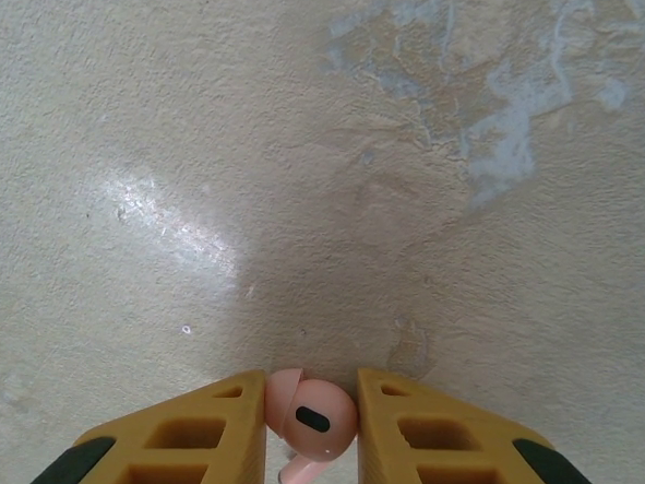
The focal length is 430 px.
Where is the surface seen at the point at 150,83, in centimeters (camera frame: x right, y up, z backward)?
(-3.3, 3.0, -7.9)

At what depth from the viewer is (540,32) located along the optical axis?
0.07m

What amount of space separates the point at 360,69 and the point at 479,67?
0.02 m

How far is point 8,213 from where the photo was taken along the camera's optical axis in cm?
9.4

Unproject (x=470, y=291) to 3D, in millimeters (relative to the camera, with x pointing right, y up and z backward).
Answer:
(29, -9, -84)

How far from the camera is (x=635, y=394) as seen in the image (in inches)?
3.37

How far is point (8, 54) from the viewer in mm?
81

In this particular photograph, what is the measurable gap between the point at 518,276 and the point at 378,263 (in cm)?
2.6

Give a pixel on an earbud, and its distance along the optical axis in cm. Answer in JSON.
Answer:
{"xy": [319, 418], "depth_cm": 8.5}

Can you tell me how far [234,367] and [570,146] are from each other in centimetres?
8.1

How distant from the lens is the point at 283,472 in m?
0.10

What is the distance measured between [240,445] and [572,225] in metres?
0.07

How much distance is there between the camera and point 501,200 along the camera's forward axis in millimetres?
77

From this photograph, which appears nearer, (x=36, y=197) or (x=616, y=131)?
(x=616, y=131)

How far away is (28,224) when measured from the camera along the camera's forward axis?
0.308 feet

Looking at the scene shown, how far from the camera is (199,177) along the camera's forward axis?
8.4 centimetres
